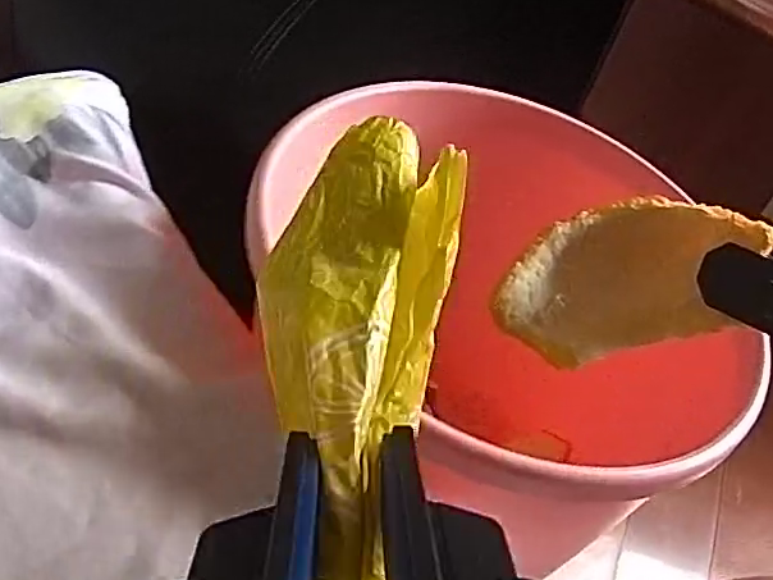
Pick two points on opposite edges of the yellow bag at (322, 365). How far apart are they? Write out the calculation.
Actual size ≈ 2.8 cm
Opposite edges: (266, 355), (427, 385)
Size in pixels = sqrt((427 - 266)^2 + (385 - 355)^2) = 164 px
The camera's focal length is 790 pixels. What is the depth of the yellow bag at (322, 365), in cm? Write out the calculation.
Depth = focal length * actual size / size in pixels = 790 * 2.8 / 164 = 13.5 cm
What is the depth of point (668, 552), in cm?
80.4
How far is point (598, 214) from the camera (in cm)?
20.7
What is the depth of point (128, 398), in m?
0.247
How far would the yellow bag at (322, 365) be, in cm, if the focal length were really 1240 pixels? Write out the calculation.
Depth = focal length * actual size / size in pixels = 1240 * 2.8 / 164 = 21.2 cm
